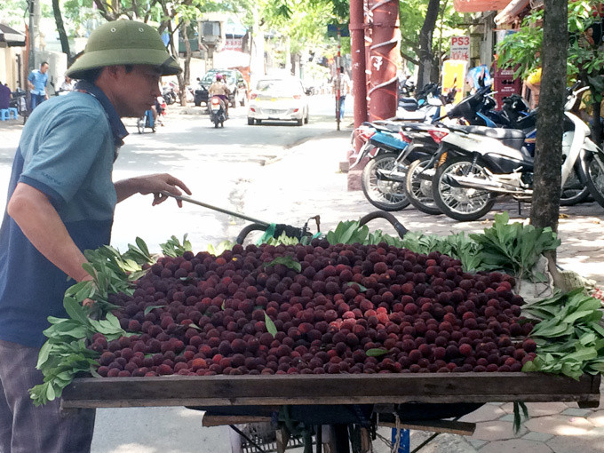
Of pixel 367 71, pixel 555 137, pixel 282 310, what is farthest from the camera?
pixel 367 71

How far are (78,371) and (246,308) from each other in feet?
1.75

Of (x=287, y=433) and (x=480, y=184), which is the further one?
(x=480, y=184)

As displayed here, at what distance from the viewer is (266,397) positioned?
218 centimetres

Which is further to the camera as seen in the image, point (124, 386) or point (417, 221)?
point (417, 221)

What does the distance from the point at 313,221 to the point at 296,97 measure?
20.1m

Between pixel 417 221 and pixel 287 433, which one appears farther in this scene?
pixel 417 221

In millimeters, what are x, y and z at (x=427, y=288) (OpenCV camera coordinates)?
(387, 190, 2658)

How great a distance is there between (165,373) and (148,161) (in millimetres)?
14463

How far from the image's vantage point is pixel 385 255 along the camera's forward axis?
2893 mm

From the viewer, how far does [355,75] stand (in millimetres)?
14773

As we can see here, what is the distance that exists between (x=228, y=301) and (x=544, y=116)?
9.62ft

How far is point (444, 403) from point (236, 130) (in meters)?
24.5

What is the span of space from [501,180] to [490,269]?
7.06 metres

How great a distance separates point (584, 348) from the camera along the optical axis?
2234 mm

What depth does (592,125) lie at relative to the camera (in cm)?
1112

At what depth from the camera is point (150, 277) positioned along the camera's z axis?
111 inches

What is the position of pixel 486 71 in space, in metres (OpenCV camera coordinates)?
(4.18, -3.52, 19.61)

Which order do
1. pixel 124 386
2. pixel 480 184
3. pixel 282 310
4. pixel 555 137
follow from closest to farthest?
1. pixel 124 386
2. pixel 282 310
3. pixel 555 137
4. pixel 480 184

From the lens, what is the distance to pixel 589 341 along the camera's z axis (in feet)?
7.45

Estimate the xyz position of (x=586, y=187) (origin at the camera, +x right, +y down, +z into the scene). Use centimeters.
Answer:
(337, -46, 1022)

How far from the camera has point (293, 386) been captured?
2.18 meters

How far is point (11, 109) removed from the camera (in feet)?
97.1
